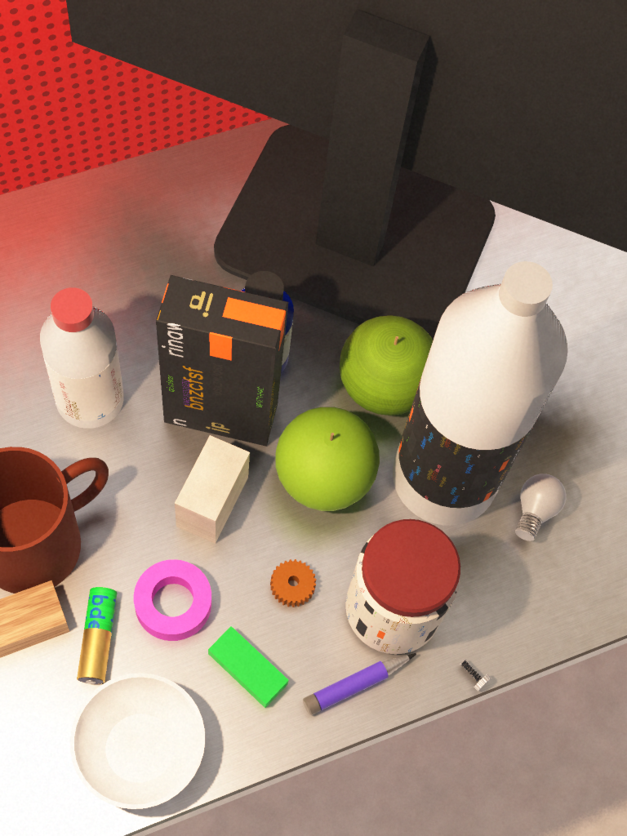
(1) Ranking the bulb near (539, 504) and the bottle near (479, 396) by distance from the camera, which comes out farther?
Solution: bulb
(2) Report the point-to-point distance between the bulb near (539, 504) and the mug near (37, 513). Give it in inches.
Solution: 15.7
(3) Measure the straight-line distance from the bottle near (479, 396) to the surface at (7, 292). Give it in inches.
Solution: 18.4
(4) Out of the surface at (5, 188) and the mug near (37, 513), which one is the farther away?
Solution: surface at (5, 188)
